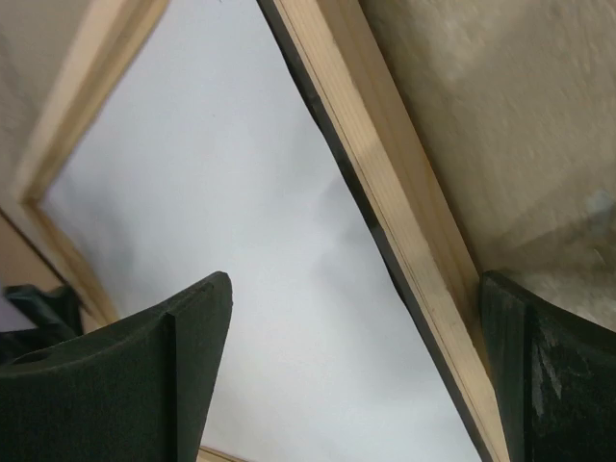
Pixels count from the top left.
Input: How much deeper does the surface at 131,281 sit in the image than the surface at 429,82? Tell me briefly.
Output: Roughly 0.290 meters.
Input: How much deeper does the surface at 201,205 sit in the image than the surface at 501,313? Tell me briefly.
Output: Roughly 0.156 meters.
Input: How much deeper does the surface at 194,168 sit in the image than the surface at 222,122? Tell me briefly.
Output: Roughly 0.037 meters.
